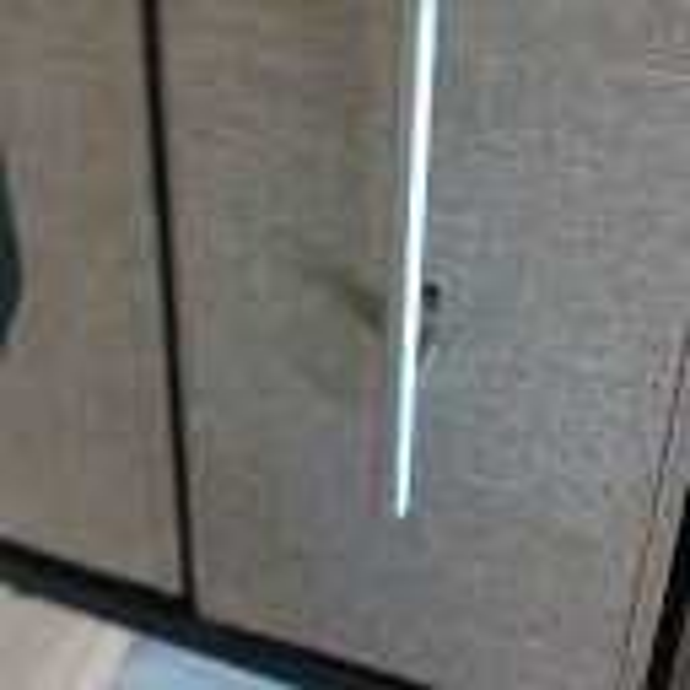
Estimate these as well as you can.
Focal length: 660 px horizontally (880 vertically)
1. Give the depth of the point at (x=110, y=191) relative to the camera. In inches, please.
11.5 inches
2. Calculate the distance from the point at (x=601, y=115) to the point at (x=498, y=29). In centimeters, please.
4.0 centimeters
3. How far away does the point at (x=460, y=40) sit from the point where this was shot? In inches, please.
8.9 inches
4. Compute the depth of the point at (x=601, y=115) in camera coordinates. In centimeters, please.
22.1 centimeters
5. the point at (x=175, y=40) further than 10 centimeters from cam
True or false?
True
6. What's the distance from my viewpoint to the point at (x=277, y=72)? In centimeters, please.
25.2 centimeters
